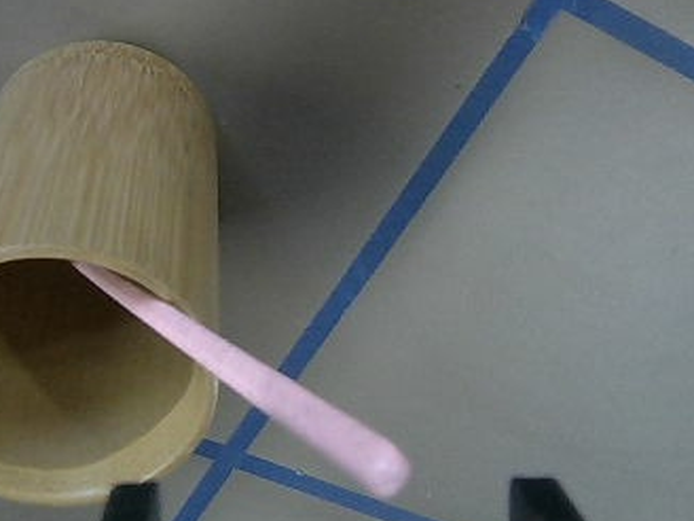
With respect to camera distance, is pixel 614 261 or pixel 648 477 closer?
pixel 614 261

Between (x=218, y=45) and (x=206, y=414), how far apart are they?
0.134 meters

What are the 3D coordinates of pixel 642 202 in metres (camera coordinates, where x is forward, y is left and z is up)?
(0.381, -0.112, 0.023)

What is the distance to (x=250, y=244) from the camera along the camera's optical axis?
0.374 m

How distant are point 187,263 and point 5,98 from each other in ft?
0.350

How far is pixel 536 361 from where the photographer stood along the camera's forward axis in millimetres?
421

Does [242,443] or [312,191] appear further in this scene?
[242,443]

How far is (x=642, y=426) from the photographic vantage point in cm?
44.7

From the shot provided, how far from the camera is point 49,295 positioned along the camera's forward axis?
320 mm

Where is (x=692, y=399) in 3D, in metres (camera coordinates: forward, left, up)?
(0.441, -0.148, -0.059)

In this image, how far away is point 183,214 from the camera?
261 mm

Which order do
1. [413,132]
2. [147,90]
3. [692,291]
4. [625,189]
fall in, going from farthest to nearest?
[692,291] > [625,189] > [413,132] > [147,90]

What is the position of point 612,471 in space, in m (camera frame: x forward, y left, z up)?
(0.461, -0.119, -0.094)

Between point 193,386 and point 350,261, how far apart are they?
0.136 metres

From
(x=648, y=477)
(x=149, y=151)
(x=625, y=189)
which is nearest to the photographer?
(x=149, y=151)

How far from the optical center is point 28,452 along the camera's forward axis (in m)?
0.269

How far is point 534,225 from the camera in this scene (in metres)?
0.382

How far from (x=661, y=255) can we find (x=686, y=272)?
1.5 centimetres

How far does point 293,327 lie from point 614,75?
15.6 cm

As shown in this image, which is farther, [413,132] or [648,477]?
[648,477]

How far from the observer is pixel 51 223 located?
0.745 ft

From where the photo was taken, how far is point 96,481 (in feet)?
0.869

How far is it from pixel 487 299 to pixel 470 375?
0.130 feet
